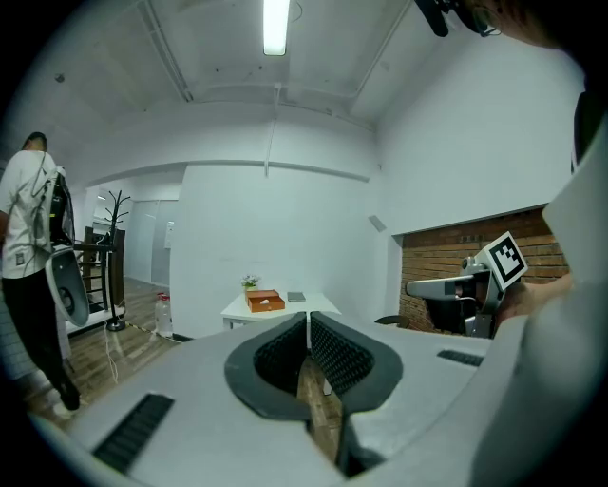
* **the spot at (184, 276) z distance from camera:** 132.7 cm.
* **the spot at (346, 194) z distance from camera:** 167.7 cm.
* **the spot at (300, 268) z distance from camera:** 152.3 cm.
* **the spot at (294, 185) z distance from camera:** 159.3 cm.
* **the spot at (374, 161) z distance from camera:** 174.3 cm.
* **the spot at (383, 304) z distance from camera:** 162.4 cm.
